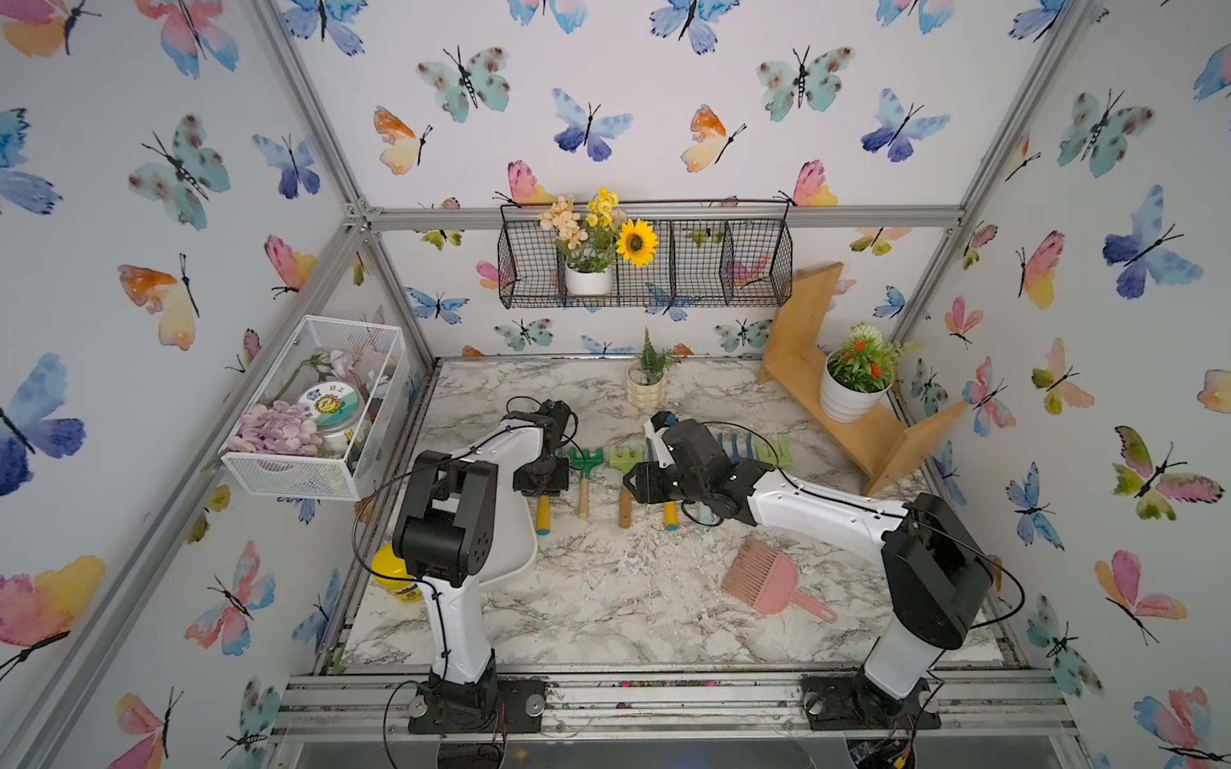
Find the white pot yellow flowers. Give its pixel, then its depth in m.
(591, 240), 0.882 m
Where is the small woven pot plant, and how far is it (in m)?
(645, 378), 1.122 m
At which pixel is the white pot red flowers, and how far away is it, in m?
(859, 372), 0.898 m
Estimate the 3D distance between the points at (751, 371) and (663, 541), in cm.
50.8
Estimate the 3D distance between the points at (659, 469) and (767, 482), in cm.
20.0
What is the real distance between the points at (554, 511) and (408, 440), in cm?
42.7
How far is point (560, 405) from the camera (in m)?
0.853
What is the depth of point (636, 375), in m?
1.143
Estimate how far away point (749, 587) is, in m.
0.866
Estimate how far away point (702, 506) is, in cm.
95.9
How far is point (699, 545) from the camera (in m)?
0.924
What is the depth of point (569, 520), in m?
0.958
